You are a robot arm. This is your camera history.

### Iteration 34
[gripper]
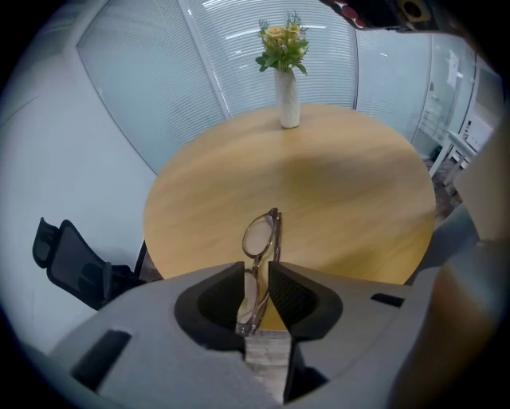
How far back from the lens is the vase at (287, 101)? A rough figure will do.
292 millimeters
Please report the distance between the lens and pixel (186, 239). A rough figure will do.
187 millimeters
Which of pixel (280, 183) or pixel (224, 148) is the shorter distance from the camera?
pixel (280, 183)

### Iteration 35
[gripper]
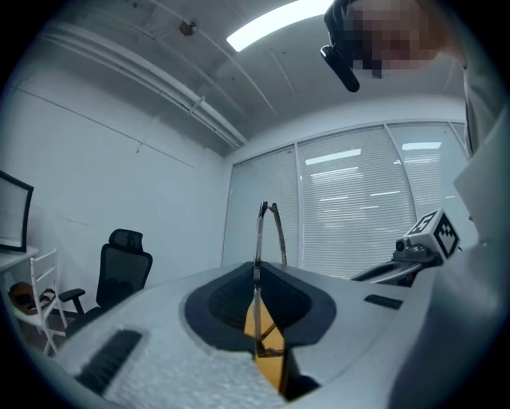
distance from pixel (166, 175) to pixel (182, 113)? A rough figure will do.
1135 millimeters
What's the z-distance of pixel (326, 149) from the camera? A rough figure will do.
1206 millimeters
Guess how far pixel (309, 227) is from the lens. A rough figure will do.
1131 millimeters
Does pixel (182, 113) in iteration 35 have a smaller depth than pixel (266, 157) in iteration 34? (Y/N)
N
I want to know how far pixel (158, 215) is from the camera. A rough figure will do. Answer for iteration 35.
1240 millimeters
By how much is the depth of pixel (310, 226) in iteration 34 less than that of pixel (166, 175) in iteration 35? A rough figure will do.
1204 millimeters
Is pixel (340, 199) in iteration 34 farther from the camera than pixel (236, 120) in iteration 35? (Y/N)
N
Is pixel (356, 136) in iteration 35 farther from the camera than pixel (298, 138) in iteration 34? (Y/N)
Y
